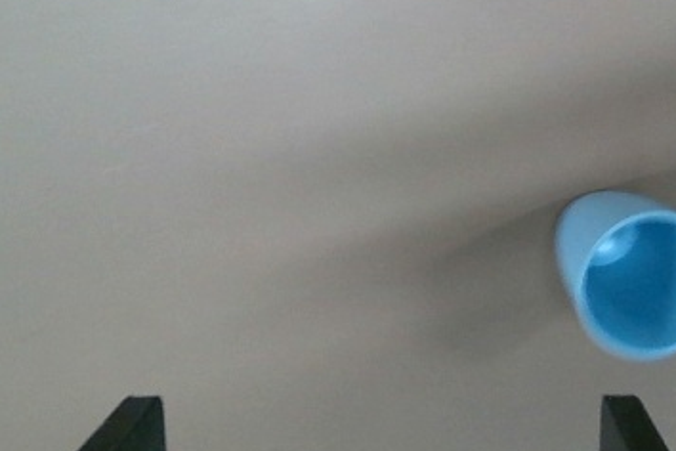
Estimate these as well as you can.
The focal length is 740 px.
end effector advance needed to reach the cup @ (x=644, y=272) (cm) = 28.0
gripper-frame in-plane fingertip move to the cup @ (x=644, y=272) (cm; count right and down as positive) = [13.8, 4.7]
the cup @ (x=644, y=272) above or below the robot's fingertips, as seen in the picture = above
